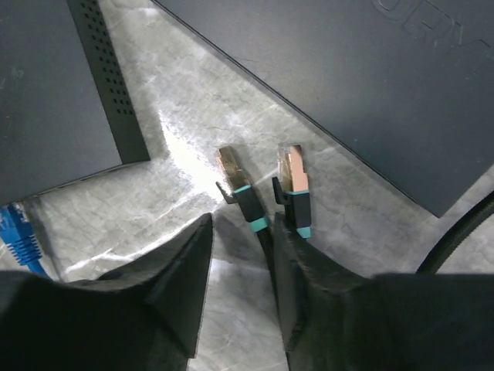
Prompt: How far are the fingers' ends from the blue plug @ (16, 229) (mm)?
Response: 122 millimetres.

